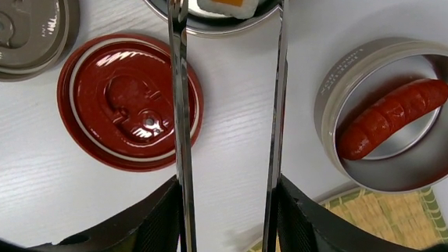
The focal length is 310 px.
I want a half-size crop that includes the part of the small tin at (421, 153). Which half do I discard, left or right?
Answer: left
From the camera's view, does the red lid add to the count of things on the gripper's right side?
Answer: no
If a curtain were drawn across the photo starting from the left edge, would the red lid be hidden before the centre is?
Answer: yes
